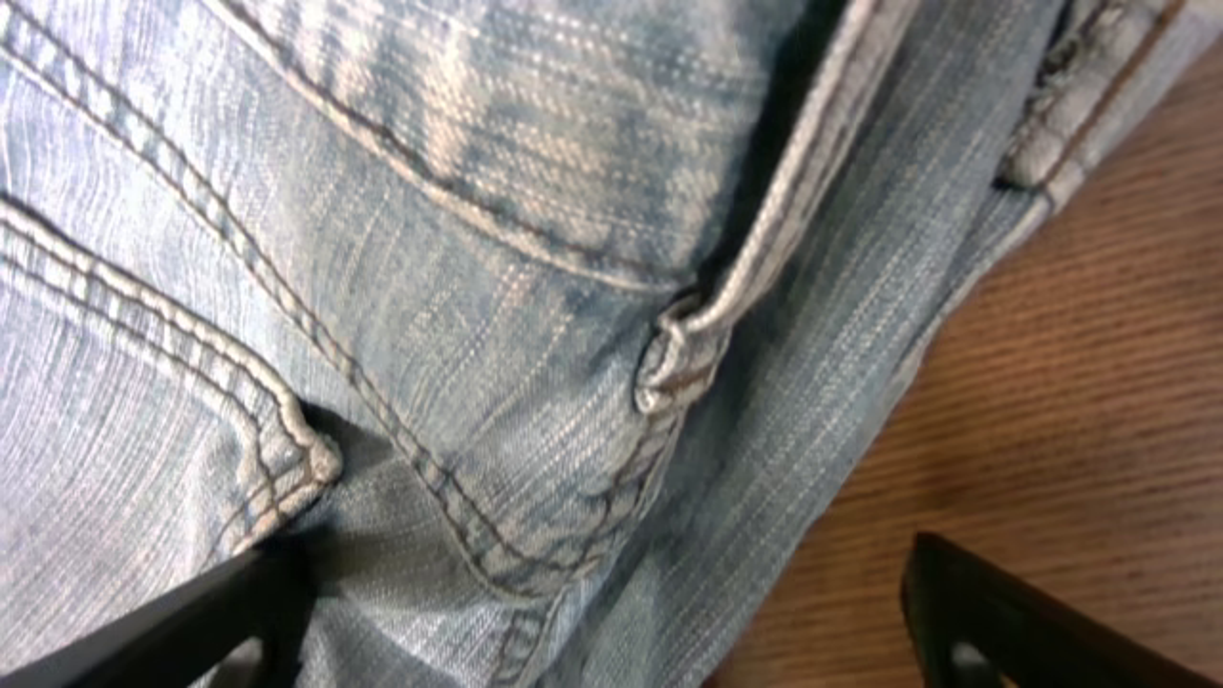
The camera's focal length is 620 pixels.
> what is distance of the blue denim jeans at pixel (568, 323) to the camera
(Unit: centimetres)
~7.8 centimetres
